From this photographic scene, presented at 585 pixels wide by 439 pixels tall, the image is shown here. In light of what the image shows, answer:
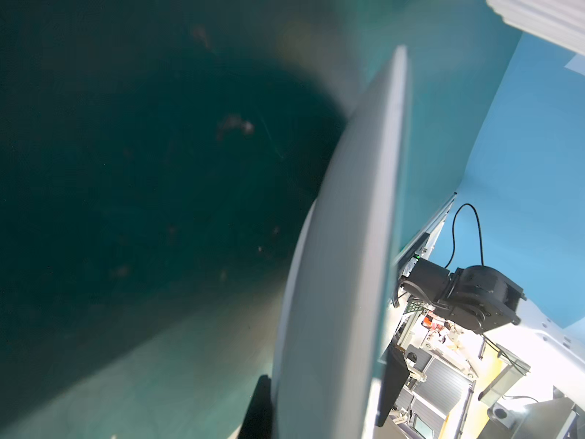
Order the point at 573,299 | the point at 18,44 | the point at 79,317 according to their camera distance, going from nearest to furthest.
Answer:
the point at 18,44 → the point at 79,317 → the point at 573,299

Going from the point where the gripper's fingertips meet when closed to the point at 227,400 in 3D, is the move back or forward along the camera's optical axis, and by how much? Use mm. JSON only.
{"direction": "forward", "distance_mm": 53}

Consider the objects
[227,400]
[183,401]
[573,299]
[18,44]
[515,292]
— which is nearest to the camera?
[18,44]

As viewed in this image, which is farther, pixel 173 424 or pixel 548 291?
pixel 548 291

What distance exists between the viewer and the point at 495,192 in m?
0.575

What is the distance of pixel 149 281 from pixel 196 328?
35 millimetres

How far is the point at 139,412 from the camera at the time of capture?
0.305 ft

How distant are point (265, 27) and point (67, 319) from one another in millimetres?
92

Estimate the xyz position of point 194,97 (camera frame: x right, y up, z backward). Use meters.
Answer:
(-0.026, 0.029, -0.064)

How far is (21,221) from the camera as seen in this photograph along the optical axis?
0.157 feet

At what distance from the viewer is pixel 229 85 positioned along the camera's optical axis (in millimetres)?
70

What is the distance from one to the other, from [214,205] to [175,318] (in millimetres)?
43

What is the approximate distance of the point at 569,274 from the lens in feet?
1.798

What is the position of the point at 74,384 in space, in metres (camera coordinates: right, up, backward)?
(-0.066, -0.047, -0.069)

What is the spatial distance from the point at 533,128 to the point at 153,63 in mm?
676

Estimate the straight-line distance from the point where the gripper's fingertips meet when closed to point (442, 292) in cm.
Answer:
38.8

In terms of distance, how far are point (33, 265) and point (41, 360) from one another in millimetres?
27

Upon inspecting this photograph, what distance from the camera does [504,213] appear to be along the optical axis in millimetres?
580

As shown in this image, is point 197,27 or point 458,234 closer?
point 197,27

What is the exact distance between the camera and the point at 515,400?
2.192 ft

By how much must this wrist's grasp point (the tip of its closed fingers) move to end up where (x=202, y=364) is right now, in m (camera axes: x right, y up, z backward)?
(-0.040, -0.009, -0.020)

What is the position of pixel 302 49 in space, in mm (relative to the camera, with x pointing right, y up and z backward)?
(3, 53, -85)

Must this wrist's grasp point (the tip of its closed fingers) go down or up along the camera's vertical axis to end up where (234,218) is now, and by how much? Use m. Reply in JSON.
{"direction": "up", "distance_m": 0.056}

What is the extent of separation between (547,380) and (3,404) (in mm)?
534

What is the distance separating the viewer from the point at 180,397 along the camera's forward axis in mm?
110

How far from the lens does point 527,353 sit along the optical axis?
1.115 ft

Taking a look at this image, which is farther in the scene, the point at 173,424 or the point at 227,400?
the point at 227,400
